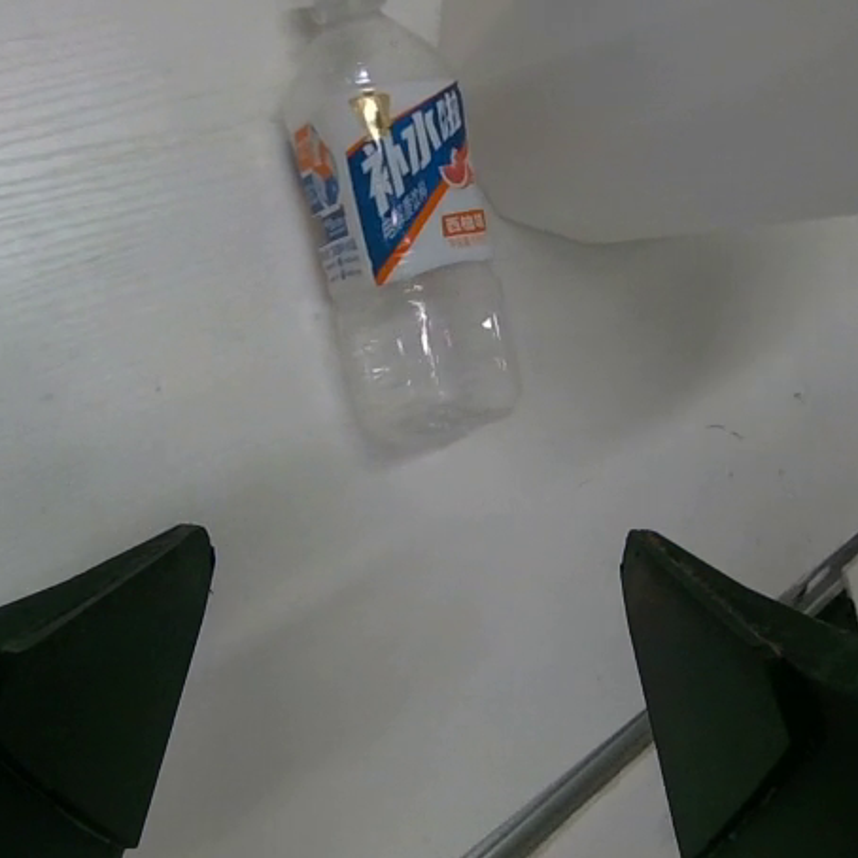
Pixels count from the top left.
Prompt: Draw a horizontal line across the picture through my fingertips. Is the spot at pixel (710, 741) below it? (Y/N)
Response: Y

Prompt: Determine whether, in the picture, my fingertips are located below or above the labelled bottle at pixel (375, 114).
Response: below

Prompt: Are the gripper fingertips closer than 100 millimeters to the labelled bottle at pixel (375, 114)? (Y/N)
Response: N

